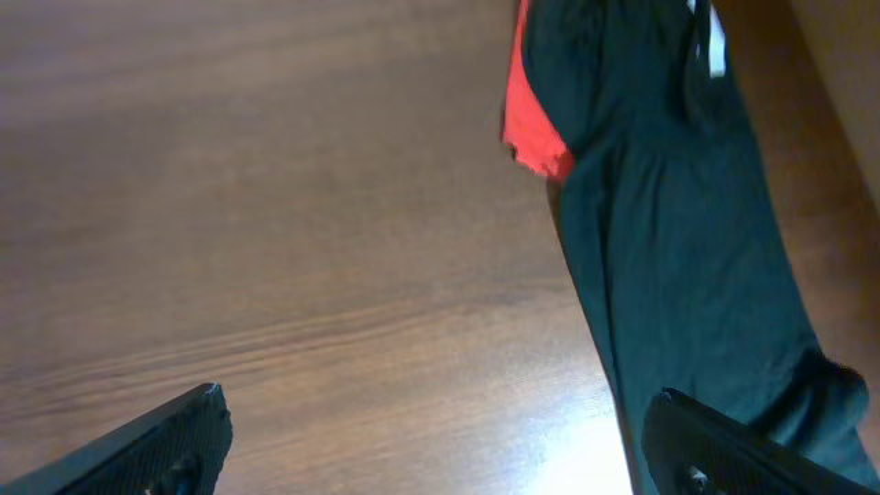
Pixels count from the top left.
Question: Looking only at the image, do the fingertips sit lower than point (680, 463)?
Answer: No.

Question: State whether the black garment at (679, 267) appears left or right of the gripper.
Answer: With the gripper as reference, the black garment at (679, 267) sits to the right.

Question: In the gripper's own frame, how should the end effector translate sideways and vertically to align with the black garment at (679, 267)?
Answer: Aligning the claw with the black garment at (679, 267) in the end effector's frame takes 23.7 centimeters to the right and 12.9 centimeters down.

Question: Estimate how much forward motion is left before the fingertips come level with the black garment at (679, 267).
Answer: The approach-axis offset between the TCP and the black garment at (679, 267) is 31.8 centimeters.

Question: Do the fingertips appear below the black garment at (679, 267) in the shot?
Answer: Yes.

